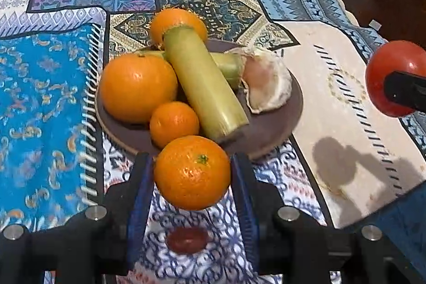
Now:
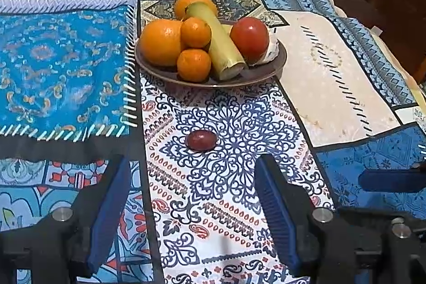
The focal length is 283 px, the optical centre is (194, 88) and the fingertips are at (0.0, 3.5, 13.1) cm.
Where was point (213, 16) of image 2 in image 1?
[199, 44]
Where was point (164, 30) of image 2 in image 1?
[131, 75]
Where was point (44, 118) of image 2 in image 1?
out of view
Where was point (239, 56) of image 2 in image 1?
[239, 109]
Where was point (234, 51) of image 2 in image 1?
[232, 103]
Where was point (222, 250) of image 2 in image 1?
out of view
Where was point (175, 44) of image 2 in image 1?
[146, 94]
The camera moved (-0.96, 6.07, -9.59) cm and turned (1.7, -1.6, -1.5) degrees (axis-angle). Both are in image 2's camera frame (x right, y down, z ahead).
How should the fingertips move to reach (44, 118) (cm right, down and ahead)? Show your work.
In image 1: out of view, so can't triangulate
Depth: about 27.0 cm
Right of the camera: about -16.0 cm
Down from the camera: about 3.2 cm
Offset = (right, down, depth) - fingertips = (-16.0, 3.2, 27.0) - (0.0, 3.5, 13.1) = (-16.0, -0.3, 13.9) cm
Would the fingertips close on that exact spot? no
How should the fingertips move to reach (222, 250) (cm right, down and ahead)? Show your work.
In image 1: out of view, so can't triangulate
Depth: about 19.3 cm
Right of the camera: about 2.2 cm
Down from the camera: about 12.6 cm
Offset = (right, down, depth) - fingertips = (2.2, 12.6, 19.3) - (0.0, 3.5, 13.1) = (2.2, 9.1, 6.2) cm
Would the fingertips close on that exact spot? no
